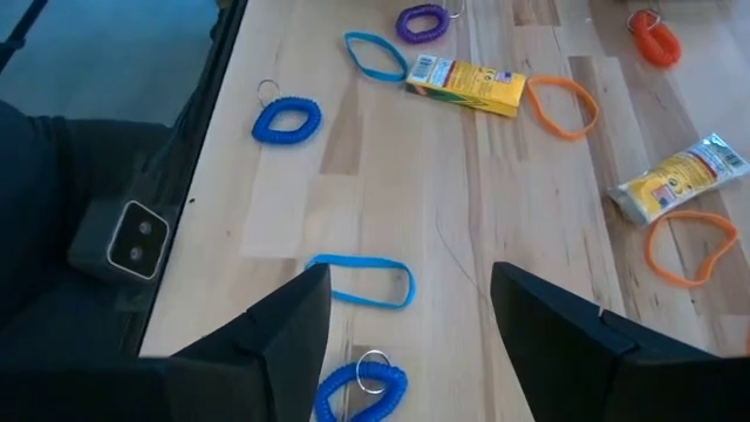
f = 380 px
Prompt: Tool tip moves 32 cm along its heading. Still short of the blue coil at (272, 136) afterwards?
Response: nope

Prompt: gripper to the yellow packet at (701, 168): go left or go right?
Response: right

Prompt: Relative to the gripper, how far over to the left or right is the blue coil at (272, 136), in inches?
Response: 4.0 in to the left

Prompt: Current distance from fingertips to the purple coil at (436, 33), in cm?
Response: 31.2 cm

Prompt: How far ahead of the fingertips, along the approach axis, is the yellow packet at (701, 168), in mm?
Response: 165 mm

